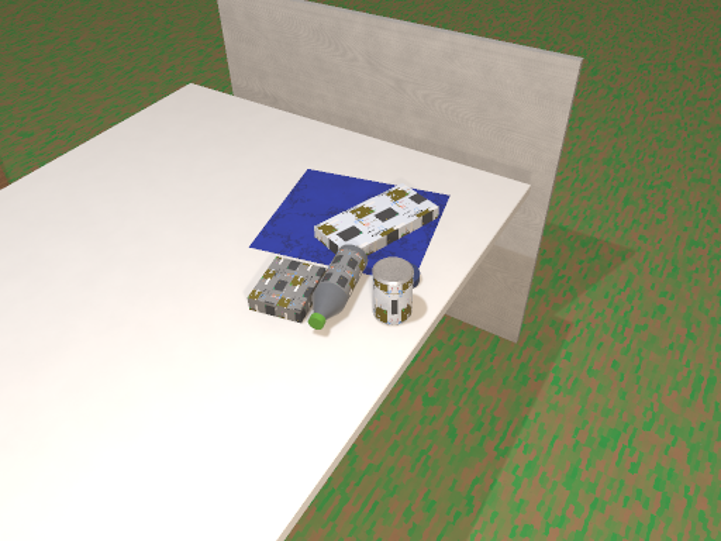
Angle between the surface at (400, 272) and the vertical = 88°
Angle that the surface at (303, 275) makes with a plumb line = 90°
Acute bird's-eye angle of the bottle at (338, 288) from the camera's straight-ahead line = 21°
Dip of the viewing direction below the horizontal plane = 42°
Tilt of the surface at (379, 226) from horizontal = 0°
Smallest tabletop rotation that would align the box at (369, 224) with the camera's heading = 53°
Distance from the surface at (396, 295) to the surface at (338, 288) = 5 inches
